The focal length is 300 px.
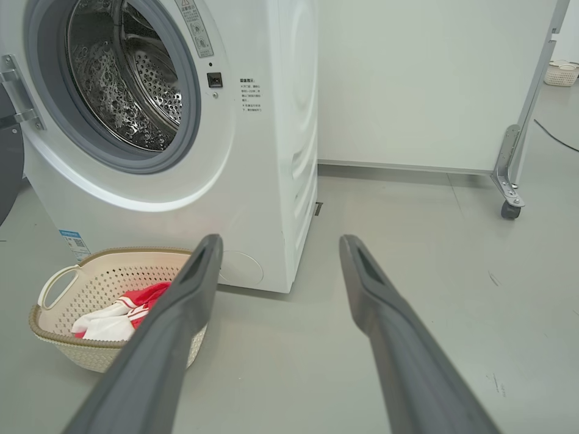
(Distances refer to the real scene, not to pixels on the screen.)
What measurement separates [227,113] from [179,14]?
14.4cm

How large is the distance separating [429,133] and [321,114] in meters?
0.352

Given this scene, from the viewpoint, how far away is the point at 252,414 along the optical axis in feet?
1.544

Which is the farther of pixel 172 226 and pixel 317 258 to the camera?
pixel 317 258

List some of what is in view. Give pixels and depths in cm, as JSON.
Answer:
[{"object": "metal leg", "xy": [509, 156], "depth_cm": 97.8}, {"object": "white partition panel", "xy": [416, 82], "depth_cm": 93.5}, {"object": "black caster", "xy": [509, 210], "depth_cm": 90.2}]

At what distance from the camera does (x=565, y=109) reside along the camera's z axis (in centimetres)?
186.7

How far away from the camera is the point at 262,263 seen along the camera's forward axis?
24.58 inches

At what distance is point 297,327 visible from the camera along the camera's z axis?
0.621 m

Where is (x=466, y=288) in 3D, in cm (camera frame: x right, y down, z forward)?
(40.3, 16.4, 69.8)

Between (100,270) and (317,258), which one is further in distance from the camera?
(317,258)

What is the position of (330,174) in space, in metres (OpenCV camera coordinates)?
(0.162, -0.173, 1.243)

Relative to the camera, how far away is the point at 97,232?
675 millimetres

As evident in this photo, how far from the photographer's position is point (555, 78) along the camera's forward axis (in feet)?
7.808

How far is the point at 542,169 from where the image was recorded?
1180mm

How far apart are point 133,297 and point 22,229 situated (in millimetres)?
738

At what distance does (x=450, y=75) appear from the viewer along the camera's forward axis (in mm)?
906

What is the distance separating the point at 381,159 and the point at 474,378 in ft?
2.438

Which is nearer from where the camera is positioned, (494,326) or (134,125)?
(494,326)
